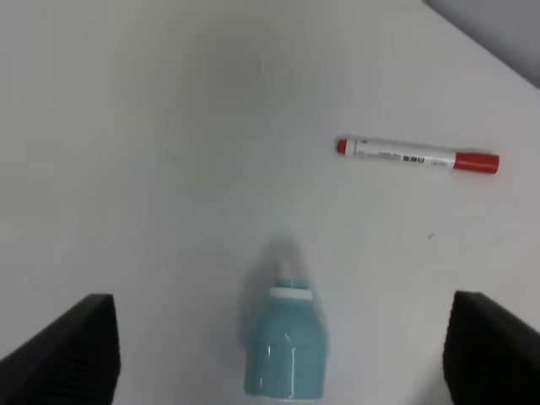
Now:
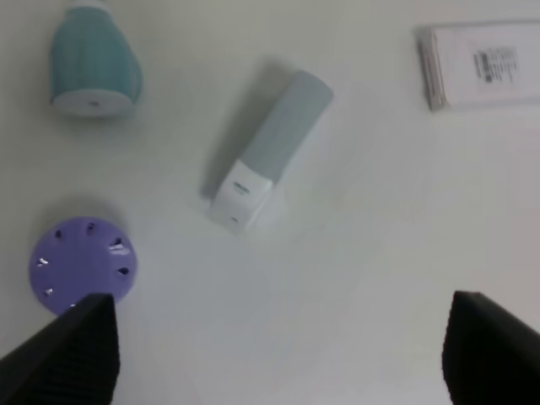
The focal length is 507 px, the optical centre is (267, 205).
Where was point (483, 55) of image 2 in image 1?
out of view
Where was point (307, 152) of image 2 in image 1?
out of view
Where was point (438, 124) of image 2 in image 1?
out of view
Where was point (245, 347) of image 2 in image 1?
out of view
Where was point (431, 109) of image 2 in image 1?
out of view
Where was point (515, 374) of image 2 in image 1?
on the gripper
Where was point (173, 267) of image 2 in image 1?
out of view
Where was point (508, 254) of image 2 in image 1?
out of view
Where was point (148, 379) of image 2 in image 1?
out of view
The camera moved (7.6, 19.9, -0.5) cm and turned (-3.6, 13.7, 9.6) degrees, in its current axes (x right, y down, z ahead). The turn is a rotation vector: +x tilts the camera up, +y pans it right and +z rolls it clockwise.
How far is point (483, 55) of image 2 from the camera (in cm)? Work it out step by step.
Same point in image 1: out of view, so can't triangulate
Depth ≈ 46.6 cm
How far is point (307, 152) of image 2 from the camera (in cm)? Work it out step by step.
Same point in image 1: out of view, so can't triangulate
Depth ≈ 47.0 cm
